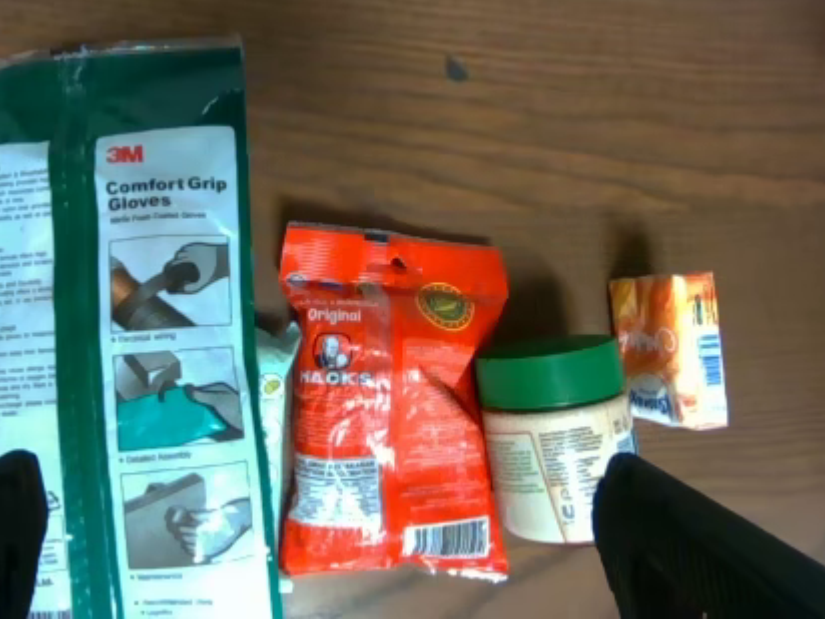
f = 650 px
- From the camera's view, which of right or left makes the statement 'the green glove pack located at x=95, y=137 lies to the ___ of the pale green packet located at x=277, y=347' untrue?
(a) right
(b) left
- (a)
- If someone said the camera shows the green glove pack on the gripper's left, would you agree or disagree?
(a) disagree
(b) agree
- (b)
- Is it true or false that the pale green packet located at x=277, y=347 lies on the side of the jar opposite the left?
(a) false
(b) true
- (a)
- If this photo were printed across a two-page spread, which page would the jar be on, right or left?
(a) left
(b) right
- (b)
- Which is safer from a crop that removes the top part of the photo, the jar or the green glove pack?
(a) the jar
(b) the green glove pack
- (a)
